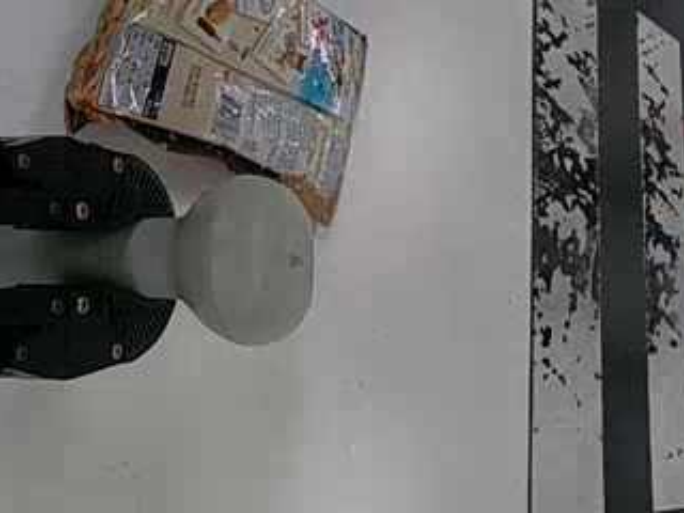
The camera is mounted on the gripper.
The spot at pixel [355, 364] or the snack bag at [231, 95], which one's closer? snack bag at [231, 95]
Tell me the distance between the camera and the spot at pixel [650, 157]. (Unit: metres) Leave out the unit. 2.21
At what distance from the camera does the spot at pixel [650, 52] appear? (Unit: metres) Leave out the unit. 2.33
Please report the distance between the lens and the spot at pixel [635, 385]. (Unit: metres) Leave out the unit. 1.92
